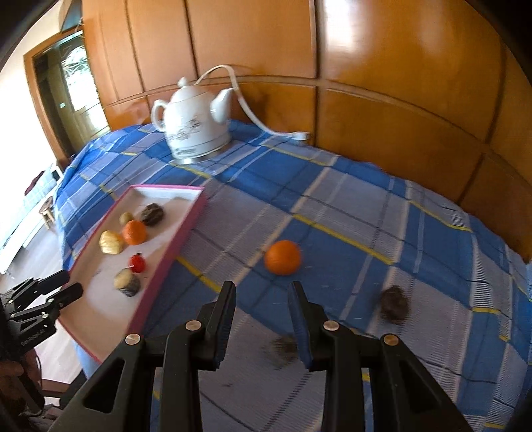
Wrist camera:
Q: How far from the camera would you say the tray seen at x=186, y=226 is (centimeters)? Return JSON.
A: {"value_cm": 28.1}
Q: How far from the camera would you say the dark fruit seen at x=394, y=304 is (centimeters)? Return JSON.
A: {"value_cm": 18.1}
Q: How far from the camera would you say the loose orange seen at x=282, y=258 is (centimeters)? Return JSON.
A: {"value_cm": 22.7}
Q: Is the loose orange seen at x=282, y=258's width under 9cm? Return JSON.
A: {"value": true}
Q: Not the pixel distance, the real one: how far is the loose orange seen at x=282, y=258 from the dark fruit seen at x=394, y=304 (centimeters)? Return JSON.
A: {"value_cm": 14.2}
